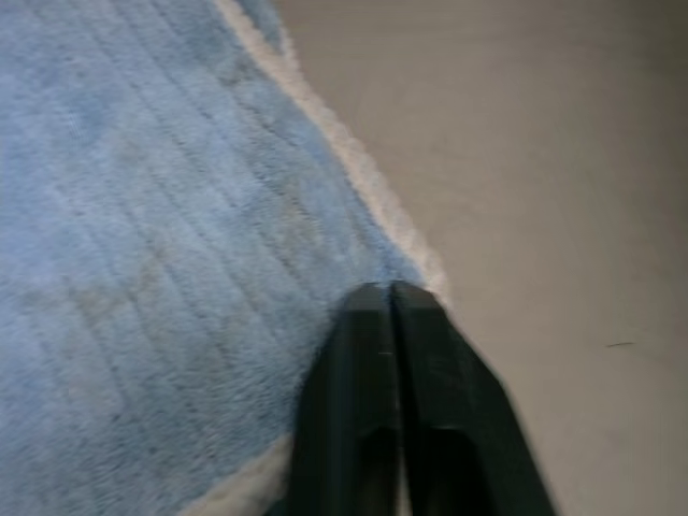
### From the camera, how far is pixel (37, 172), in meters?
~0.111 m

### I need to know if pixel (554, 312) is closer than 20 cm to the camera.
yes

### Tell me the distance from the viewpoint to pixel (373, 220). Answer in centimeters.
~10.8 cm

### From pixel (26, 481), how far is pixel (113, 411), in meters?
~0.019 m

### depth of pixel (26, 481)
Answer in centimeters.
~8.2 cm

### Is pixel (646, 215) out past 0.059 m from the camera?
yes

